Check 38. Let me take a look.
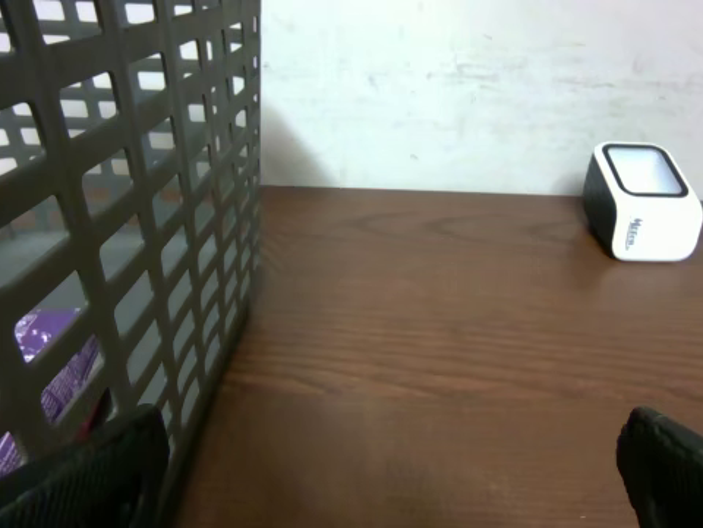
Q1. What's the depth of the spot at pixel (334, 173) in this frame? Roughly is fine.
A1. 61 centimetres

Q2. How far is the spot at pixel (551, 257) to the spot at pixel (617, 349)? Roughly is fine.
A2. 14 centimetres

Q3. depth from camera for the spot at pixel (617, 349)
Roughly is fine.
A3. 35 centimetres

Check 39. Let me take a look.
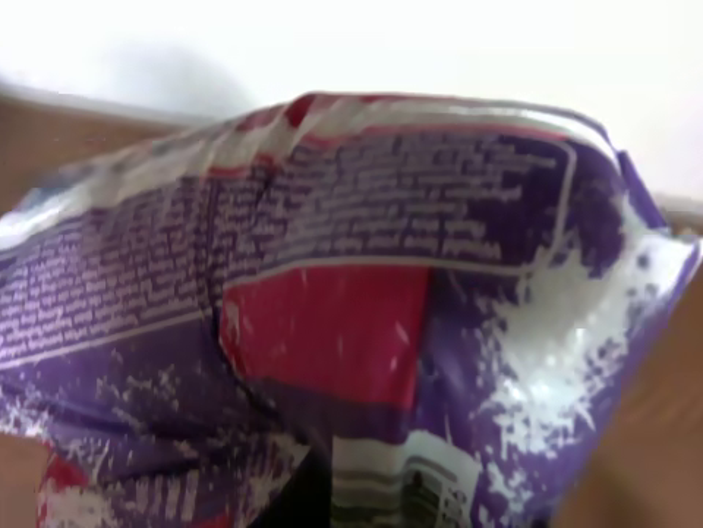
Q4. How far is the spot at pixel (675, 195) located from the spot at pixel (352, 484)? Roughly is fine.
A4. 86 centimetres

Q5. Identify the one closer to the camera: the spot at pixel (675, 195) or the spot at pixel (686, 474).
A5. the spot at pixel (686, 474)

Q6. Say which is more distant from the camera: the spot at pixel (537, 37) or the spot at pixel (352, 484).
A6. the spot at pixel (537, 37)

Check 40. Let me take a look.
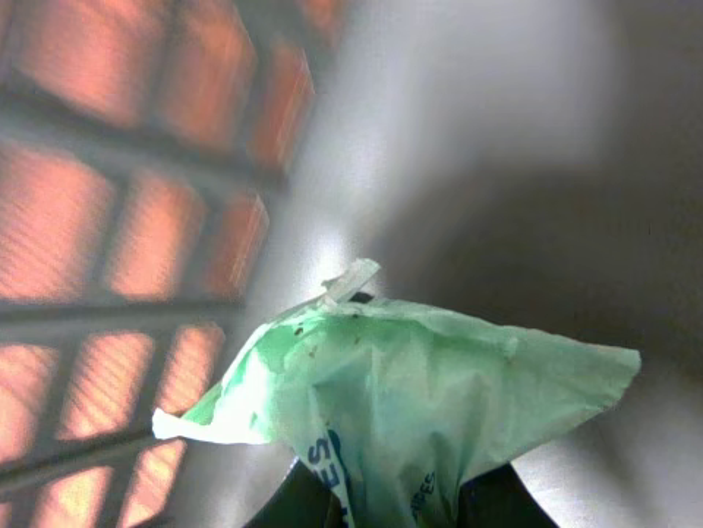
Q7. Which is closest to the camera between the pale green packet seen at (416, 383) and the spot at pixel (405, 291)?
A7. the pale green packet seen at (416, 383)

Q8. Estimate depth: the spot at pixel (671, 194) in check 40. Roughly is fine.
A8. 11 centimetres

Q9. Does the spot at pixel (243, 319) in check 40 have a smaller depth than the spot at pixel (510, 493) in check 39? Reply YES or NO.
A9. NO

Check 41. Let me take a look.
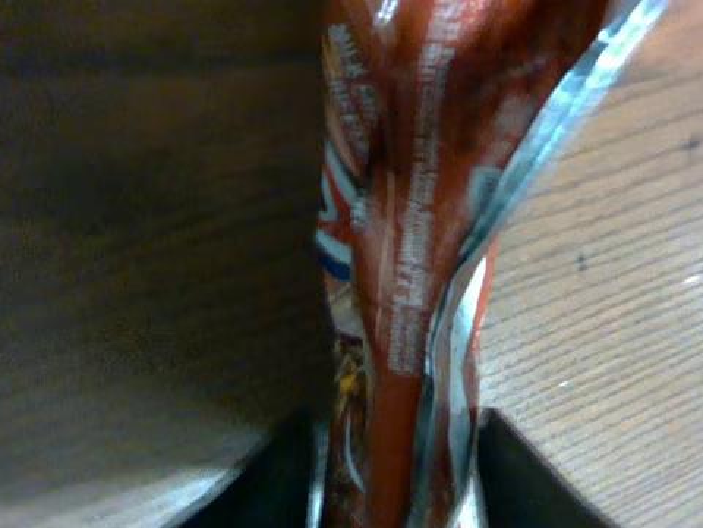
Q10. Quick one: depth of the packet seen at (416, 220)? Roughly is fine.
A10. 7 centimetres

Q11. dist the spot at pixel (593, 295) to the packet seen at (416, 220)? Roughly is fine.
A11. 7 centimetres

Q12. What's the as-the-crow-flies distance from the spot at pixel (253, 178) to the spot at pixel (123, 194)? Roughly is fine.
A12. 2 centimetres

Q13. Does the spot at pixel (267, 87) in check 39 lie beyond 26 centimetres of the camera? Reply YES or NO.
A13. YES

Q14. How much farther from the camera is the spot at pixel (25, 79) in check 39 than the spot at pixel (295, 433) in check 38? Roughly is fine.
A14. 17 centimetres

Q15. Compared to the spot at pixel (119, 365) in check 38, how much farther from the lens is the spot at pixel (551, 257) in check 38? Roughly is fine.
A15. 29 centimetres

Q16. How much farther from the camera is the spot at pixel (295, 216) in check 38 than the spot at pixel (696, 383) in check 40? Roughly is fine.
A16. 44 centimetres

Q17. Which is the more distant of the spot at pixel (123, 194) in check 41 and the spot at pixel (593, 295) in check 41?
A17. the spot at pixel (593, 295) in check 41

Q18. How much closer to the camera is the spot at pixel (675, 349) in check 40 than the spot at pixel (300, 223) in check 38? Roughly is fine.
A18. 42 centimetres

